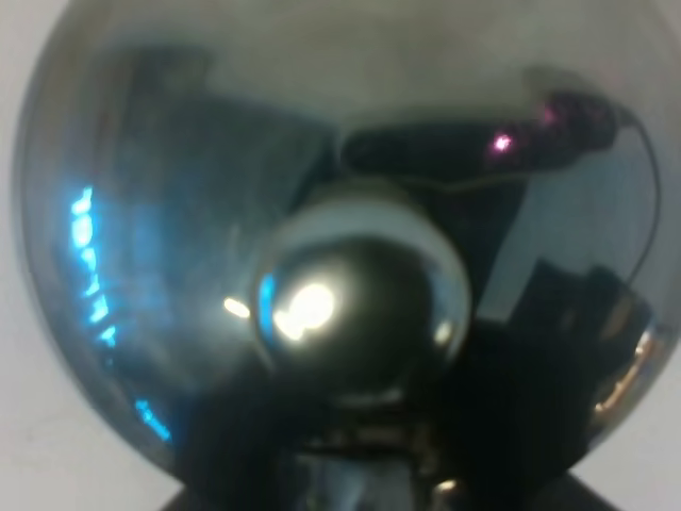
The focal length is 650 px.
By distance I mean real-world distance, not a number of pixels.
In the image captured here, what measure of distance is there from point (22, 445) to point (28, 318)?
3.7 cm

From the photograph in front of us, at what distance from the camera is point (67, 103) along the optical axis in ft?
0.60

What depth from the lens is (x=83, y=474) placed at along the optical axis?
18.3 cm

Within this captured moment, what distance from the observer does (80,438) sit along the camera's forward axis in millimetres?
182

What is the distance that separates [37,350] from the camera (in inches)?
6.97

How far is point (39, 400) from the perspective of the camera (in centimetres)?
18.0

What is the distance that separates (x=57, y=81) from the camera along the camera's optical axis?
0.18m

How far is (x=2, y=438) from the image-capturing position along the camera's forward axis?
0.18 m

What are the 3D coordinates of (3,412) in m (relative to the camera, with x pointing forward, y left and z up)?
(0.181, 0.094, -0.043)

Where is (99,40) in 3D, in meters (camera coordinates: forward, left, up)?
(0.182, 0.068, 0.060)

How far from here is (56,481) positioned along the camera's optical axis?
0.605ft

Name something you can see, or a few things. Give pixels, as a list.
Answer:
- domed lid [159, 213]
